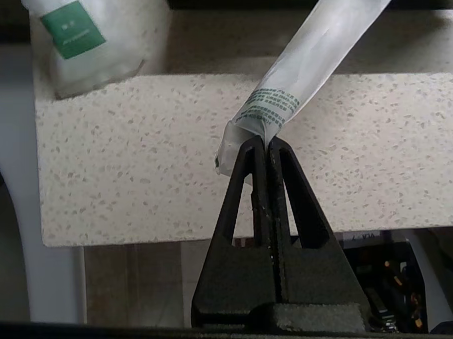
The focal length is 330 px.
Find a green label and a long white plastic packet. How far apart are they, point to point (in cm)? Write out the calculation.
Green label: pixel (77, 34), depth ≈ 20.2 cm
Long white plastic packet: pixel (317, 44), depth ≈ 14.1 cm
Gap in the image plane ≈ 13.8 cm
Depth gap = 20.2 − 14.1 = 6.1 cm
Distance = √(gap in the image plane² + depth gap²) = √(13.8² + 6.1²) = 15.1 cm
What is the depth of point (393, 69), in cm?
24.3
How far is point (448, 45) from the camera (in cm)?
24.4
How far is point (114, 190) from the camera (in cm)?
23.7
